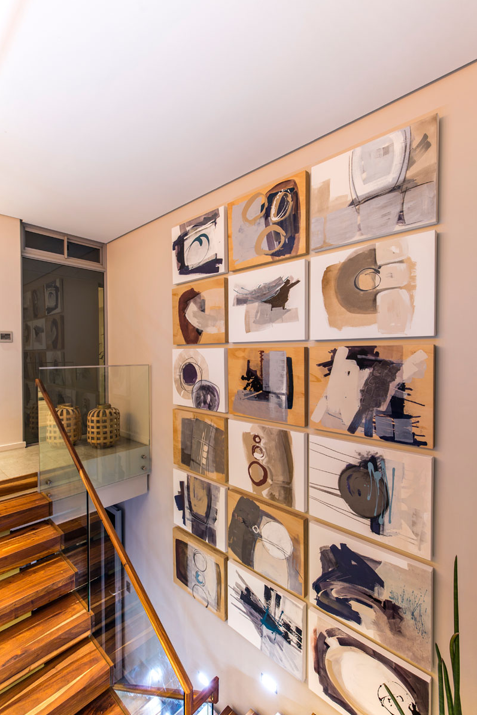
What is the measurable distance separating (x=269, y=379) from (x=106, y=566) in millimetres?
1605

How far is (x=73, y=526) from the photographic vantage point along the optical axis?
2.36 meters

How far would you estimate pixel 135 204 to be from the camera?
2.69 meters

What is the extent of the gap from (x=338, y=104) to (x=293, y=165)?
1.31 ft

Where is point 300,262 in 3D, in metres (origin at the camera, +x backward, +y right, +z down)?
(-1.84, 0.34, -0.52)

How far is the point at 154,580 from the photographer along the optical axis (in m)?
3.00

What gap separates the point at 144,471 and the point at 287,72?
291 cm

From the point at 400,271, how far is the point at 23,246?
10.7ft

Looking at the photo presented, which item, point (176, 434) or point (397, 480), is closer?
point (397, 480)

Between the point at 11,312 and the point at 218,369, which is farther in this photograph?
the point at 11,312

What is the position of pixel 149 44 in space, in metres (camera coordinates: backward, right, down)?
(-1.29, -0.34, -1.21)

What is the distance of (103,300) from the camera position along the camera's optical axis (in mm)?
3619

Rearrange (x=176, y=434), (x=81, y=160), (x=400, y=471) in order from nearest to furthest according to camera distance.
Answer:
(x=400, y=471) < (x=81, y=160) < (x=176, y=434)

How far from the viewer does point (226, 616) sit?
2.32m

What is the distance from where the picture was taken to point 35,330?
10.5 feet

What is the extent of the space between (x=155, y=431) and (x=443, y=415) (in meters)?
2.26

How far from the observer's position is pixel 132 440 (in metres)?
2.97

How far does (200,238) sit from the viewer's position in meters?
2.44

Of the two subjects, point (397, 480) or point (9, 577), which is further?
point (9, 577)

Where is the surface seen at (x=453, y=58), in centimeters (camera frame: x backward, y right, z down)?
(-133, 85, -119)

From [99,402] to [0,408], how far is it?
0.98m

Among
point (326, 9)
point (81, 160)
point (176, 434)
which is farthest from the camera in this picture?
point (176, 434)

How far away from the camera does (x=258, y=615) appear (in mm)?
2115
